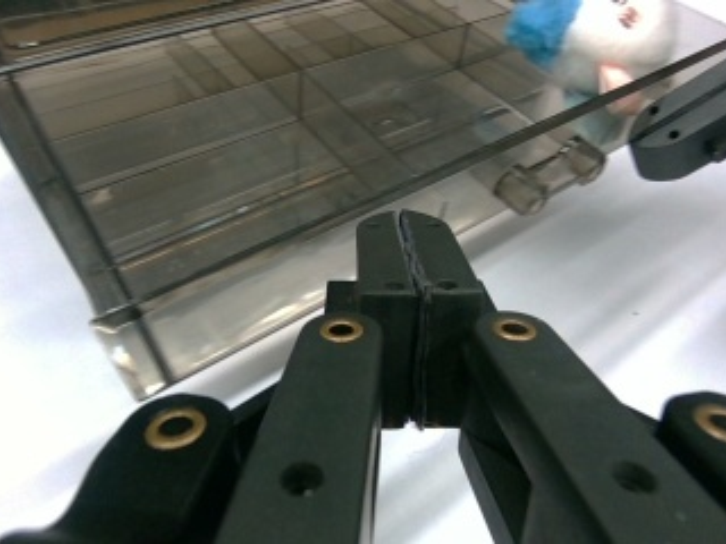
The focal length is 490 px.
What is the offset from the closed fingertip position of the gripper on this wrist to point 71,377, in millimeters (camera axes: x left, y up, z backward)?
(113, -35, -61)

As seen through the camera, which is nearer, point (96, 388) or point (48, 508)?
point (48, 508)

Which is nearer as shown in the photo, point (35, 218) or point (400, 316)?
point (400, 316)

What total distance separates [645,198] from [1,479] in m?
0.306

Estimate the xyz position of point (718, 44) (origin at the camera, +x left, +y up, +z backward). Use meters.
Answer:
(-0.119, 0.076, -0.163)

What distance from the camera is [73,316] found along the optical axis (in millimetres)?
190

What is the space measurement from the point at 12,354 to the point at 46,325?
1.5 centimetres

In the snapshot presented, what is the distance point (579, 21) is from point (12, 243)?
0.242m

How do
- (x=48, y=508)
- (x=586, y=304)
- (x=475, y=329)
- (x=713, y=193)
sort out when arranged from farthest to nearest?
(x=713, y=193) → (x=586, y=304) → (x=48, y=508) → (x=475, y=329)

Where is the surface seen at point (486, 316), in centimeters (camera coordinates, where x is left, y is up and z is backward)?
(-2.0, -0.7, -8.0)

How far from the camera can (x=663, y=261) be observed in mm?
234

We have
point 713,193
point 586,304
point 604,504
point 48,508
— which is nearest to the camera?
point 604,504

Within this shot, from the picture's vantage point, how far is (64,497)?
0.147 m

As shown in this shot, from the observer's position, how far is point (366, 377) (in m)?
0.066

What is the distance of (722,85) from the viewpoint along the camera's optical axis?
146 mm

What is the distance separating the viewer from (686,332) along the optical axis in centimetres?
20.7

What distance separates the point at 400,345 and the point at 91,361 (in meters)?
0.142

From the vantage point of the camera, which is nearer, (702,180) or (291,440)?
(291,440)

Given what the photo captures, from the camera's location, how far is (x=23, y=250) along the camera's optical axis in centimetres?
21.1

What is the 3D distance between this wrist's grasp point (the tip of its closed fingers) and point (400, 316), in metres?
0.030

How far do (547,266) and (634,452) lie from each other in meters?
0.183

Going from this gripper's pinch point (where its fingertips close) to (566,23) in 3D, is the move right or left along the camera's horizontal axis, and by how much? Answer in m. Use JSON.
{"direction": "right", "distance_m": 0.059}

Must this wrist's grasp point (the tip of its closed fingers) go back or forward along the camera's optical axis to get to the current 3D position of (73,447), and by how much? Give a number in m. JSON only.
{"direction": "forward", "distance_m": 0.045}

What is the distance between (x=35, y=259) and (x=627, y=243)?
0.271 metres

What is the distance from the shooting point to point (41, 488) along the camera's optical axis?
14.8 centimetres

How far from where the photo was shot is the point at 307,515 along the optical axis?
0.047 metres

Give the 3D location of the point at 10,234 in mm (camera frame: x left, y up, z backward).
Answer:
(156, 17, -217)
